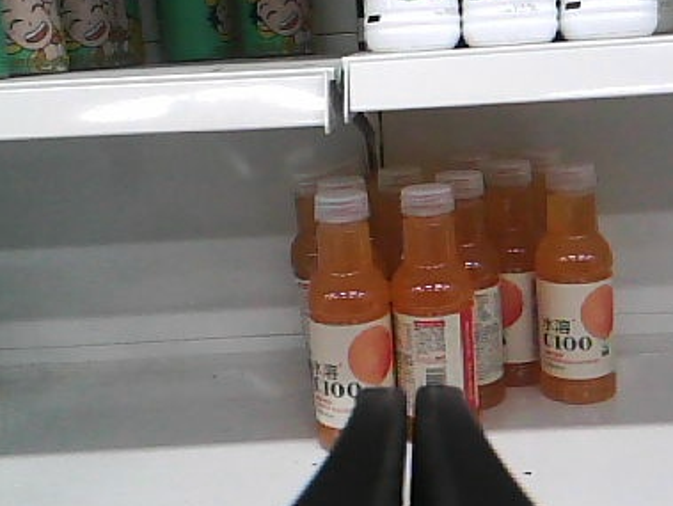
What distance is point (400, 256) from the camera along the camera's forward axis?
0.675 m

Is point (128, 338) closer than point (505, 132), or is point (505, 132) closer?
point (505, 132)

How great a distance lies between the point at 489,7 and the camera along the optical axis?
55.1cm

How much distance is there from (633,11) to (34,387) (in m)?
0.633

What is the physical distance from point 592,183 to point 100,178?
471 millimetres

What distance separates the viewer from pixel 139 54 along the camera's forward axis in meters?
0.777

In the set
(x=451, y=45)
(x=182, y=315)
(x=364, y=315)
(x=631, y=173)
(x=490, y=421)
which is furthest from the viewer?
(x=182, y=315)

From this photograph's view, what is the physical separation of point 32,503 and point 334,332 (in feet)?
0.794

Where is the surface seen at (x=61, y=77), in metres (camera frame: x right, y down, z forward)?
(-0.164, -0.106, 0.541)

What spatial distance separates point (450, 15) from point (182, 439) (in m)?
0.397

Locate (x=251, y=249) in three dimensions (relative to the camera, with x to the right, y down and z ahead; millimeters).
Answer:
(-85, -3, 881)

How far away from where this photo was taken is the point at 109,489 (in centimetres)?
65.8

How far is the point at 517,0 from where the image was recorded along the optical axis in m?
0.545

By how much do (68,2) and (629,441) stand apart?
0.535 m

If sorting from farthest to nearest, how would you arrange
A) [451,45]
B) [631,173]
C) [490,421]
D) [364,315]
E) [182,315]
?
[182,315], [631,173], [490,421], [364,315], [451,45]

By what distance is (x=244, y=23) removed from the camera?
76.7cm

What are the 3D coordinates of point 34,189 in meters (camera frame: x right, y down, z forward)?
(-0.292, -0.062, 0.883)

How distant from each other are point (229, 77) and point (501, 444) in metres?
0.347

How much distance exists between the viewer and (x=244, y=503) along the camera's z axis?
2.025 ft

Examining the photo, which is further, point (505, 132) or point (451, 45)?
point (505, 132)

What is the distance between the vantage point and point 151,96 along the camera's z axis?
1.628ft

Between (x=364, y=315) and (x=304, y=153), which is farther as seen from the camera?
(x=304, y=153)

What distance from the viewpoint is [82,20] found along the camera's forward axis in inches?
27.04
